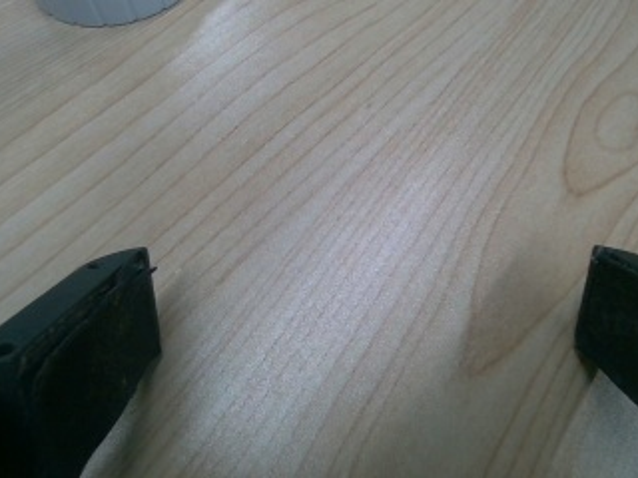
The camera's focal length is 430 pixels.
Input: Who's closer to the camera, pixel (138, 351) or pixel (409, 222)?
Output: pixel (138, 351)
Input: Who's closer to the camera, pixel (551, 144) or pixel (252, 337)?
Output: pixel (252, 337)
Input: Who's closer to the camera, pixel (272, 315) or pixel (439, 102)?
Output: pixel (272, 315)
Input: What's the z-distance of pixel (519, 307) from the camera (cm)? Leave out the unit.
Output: 9.8
